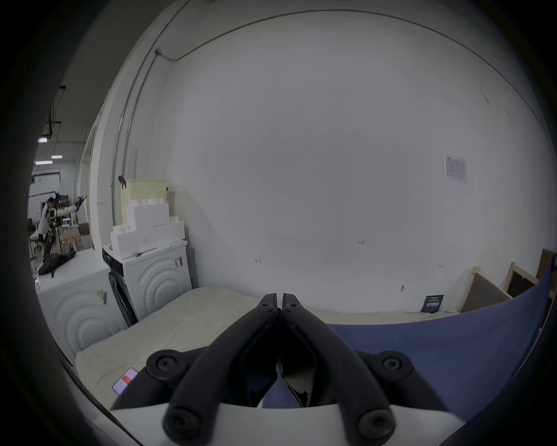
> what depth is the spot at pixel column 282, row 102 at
88.7 centimeters
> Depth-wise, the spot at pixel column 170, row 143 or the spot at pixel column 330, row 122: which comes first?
The spot at pixel column 330, row 122
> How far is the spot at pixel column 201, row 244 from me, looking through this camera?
125.1 centimeters
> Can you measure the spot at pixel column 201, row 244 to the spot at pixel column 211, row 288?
37.1 centimeters
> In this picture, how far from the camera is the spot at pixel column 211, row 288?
111.5 centimeters
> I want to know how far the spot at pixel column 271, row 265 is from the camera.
106.0 centimeters
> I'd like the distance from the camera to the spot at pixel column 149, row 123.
127.6 centimeters
